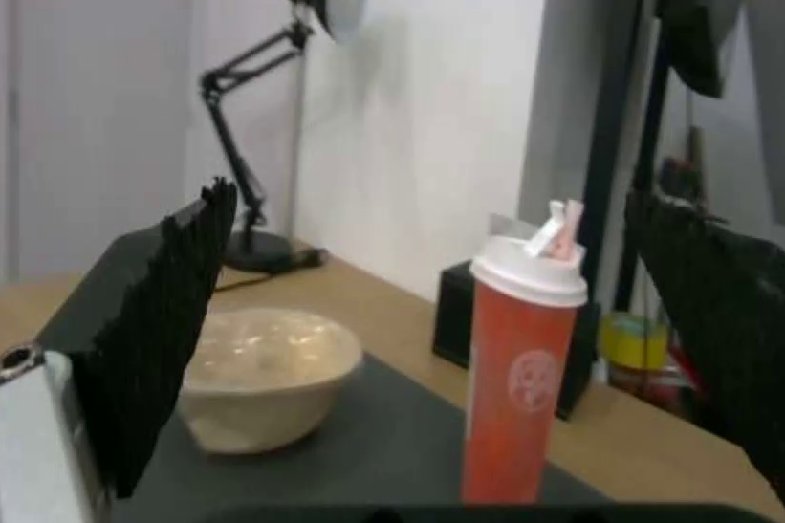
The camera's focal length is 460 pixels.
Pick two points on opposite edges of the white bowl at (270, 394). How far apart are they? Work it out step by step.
Real size ≈ 13.8 cm
Edge pixels: (270, 309), (270, 448)
Size in the image = 448 - 309 = 139 px
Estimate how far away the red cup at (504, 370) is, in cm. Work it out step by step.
Real size ≈ 6.8 cm
Edge pixels: (470, 369), (562, 373)
Size in the image = √((562 - 470)² + (373 - 369)²) = 92 px
Depth = focal length · real size / size in the image = 460 · 6.8 / 92 = 34.0 cm
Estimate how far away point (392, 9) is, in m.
0.90
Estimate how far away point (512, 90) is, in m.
0.75
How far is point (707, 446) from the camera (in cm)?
57.3
